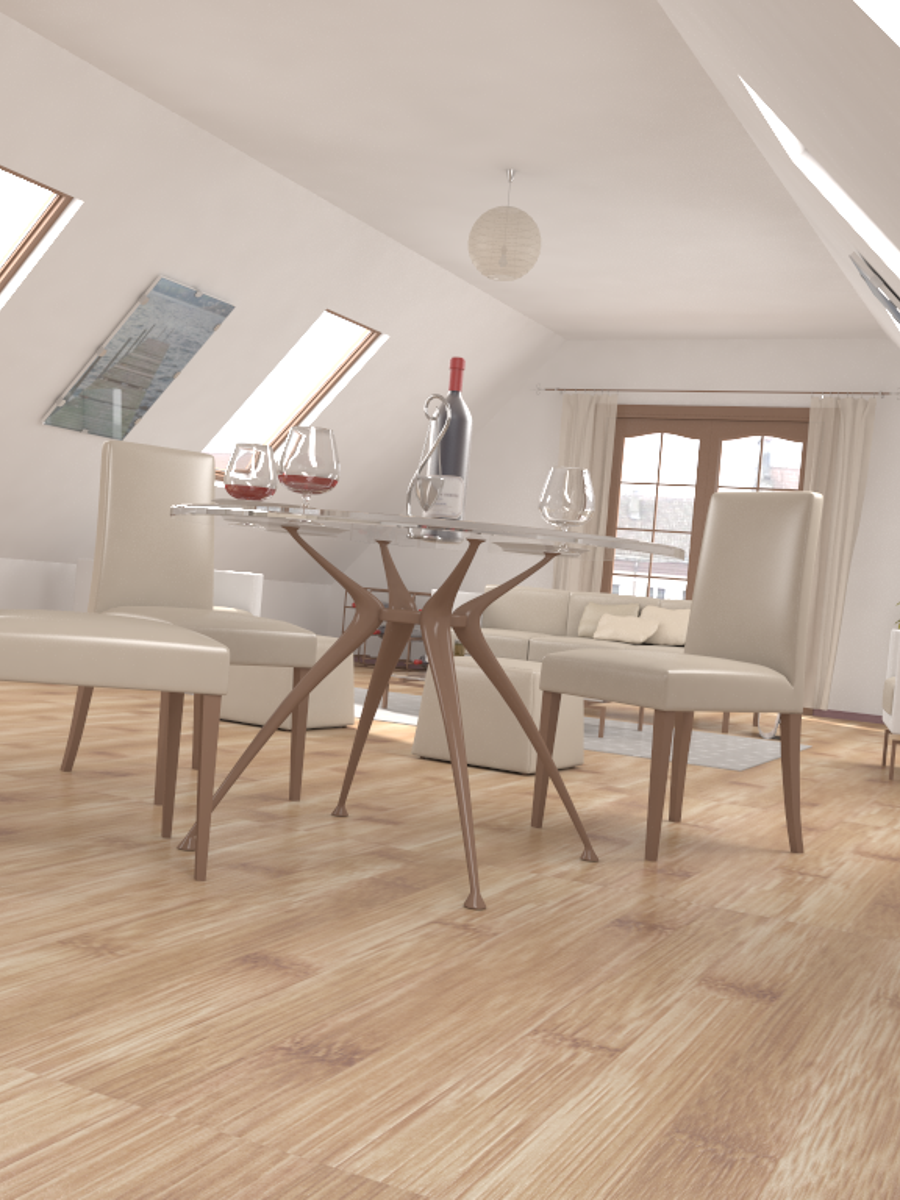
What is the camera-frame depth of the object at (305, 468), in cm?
297.0
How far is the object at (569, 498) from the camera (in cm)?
335.0
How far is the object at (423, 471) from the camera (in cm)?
327.3
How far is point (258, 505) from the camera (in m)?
3.116
